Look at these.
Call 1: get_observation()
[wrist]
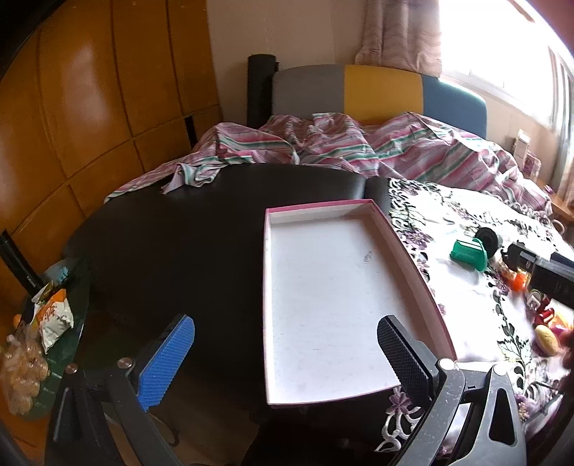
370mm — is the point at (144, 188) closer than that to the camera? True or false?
false
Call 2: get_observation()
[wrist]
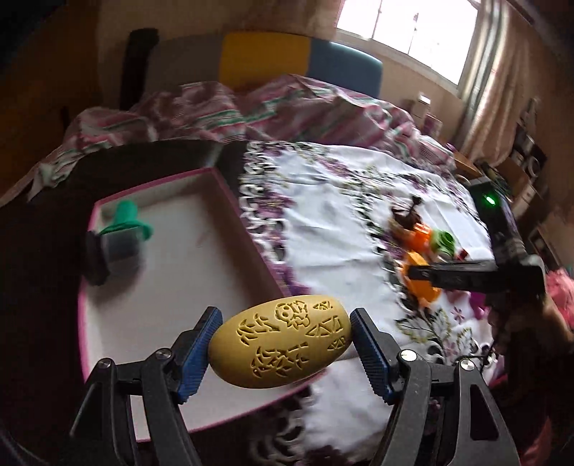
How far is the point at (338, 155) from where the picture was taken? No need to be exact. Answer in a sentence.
From the look of it, the point at (338, 155) is 463mm from the camera.
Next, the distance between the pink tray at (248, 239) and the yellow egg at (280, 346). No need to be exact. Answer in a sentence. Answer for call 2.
The distance of the pink tray at (248, 239) from the yellow egg at (280, 346) is about 148mm.
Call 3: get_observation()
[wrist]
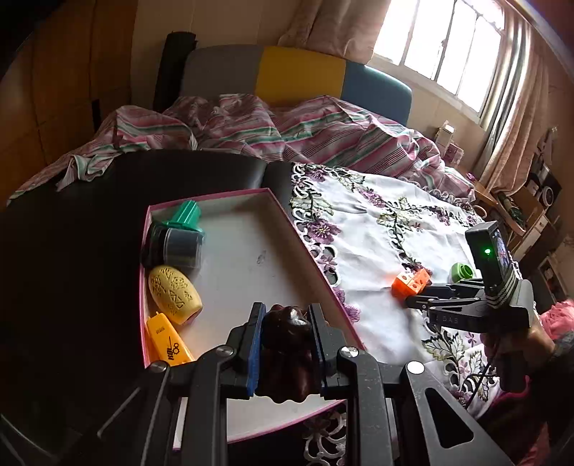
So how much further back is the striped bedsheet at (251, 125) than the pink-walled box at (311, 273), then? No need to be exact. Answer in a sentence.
From the viewpoint, the striped bedsheet at (251, 125) is farther than the pink-walled box at (311, 273) by approximately 358mm.
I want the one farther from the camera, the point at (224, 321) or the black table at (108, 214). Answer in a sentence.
In this photo, of the point at (224, 321) and the black table at (108, 214), the more distant one is the black table at (108, 214).
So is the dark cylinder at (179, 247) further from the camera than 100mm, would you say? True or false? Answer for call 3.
true
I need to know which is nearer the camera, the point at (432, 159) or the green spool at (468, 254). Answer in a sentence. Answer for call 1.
For the point at (432, 159) versus the green spool at (468, 254), closer to the camera is the green spool at (468, 254).
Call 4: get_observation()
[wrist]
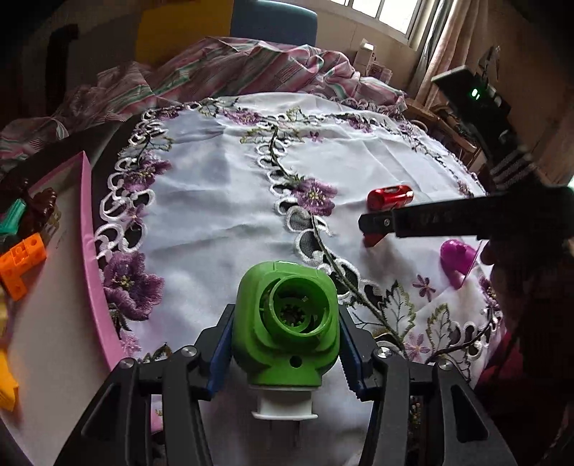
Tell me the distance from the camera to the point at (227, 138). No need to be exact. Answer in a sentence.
The camera is separated from the point at (227, 138) by 262mm.
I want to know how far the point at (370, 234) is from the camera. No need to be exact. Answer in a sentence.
The camera's distance to the point at (370, 234) comes out to 179mm.
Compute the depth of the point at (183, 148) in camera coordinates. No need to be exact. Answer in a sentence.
The scene depth at the point at (183, 148) is 234mm.
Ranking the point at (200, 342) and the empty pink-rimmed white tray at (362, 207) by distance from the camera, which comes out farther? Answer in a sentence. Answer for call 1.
From the camera's viewpoint, the farther of the point at (200, 342) and the empty pink-rimmed white tray at (362, 207) is the empty pink-rimmed white tray at (362, 207).
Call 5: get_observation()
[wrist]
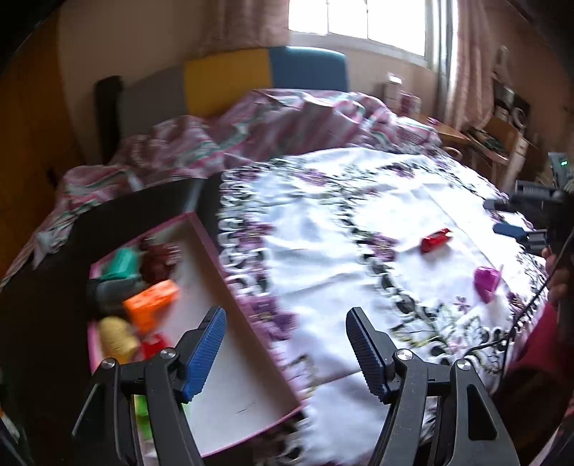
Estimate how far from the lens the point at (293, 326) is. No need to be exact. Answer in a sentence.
Measured from the camera, the point at (293, 326) is 217mm away.
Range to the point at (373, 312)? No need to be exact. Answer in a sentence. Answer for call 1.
The scene depth at the point at (373, 312) is 238mm.
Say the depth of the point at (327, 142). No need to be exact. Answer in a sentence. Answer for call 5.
The point at (327, 142) is at a depth of 577mm.
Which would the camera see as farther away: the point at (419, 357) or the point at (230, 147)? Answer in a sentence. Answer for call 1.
Out of the point at (419, 357) and the point at (230, 147), the one further from the camera is the point at (230, 147).
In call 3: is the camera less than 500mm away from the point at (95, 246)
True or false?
true
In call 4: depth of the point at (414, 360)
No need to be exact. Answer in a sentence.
The scene depth at the point at (414, 360) is 136mm.
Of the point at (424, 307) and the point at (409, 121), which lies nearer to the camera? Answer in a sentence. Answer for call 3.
Of the point at (424, 307) and the point at (409, 121), the camera is closer to the point at (424, 307).
